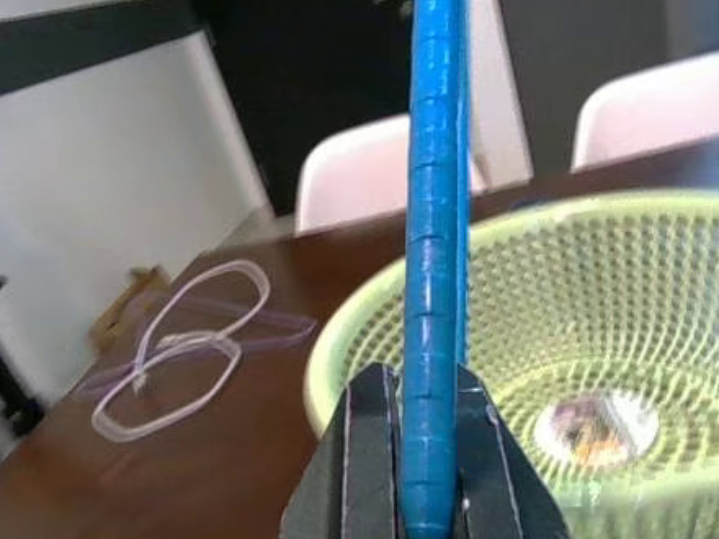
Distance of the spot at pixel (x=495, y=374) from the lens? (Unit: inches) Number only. 18.0
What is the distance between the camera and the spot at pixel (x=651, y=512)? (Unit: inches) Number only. 9.7
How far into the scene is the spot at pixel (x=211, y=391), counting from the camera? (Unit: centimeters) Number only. 61.7
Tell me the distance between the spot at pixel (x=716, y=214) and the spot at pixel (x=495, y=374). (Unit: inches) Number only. 6.7
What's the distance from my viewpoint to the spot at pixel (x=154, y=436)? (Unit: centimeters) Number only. 58.3
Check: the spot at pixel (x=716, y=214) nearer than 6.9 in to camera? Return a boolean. False
